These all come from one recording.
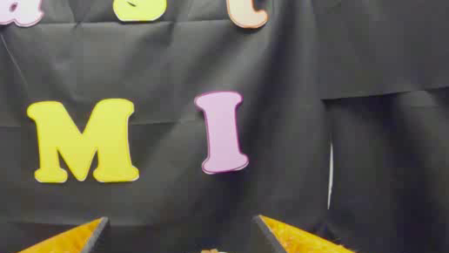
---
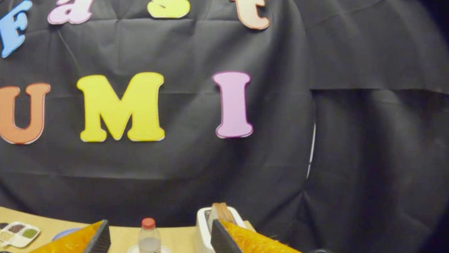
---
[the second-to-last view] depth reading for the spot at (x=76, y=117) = 78.6 centimetres
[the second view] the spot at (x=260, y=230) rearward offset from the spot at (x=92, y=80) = 20.3 centimetres
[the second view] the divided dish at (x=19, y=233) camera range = 32.2 centimetres
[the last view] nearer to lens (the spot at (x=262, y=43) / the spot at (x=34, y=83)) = the spot at (x=34, y=83)
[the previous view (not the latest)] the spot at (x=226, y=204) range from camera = 91.5 centimetres
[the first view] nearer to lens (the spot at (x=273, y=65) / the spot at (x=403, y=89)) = the spot at (x=403, y=89)
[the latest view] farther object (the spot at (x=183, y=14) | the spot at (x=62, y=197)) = the spot at (x=183, y=14)
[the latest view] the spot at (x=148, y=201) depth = 72.5 centimetres
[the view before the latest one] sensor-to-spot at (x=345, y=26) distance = 85.3 centimetres
